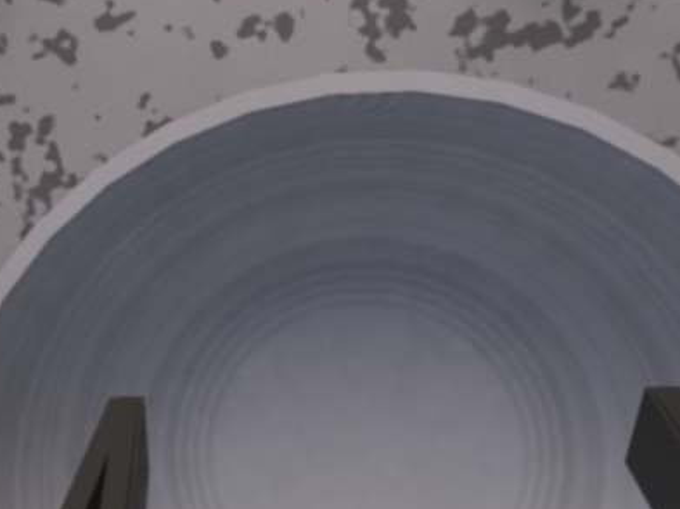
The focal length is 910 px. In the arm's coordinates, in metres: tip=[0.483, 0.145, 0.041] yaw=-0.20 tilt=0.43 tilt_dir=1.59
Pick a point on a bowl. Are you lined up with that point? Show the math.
Bowl: pixel (362, 369)
Spot straight below the gripper: (364, 338)
Gap right in the image ~ 0.000 m
Gap up in the image ~ -0.006 m
Image right, in the arm's axes = (cos(yaw), sin(yaw)) = (cos(-0.20), sin(-0.20)) = (0.980, -0.199)
Image up, in the arm's axes = (-sin(yaw), cos(yaw)) = (0.199, 0.980)
Move = gap right * image right + gap up * image up = 0.000 * (0.980, -0.199) + (-0.006) * (0.199, 0.980) = (-0.001, -0.006) m
Target = tip + move = (0.483, 0.145) + (-0.001, -0.006) = (0.482, 0.139) m
Length of the move = sqrt((-0.001)**2 + (-0.006)**2) = 0.006 m
Lined up (within 0.02 m)? 0.006 < 0.02, so yes
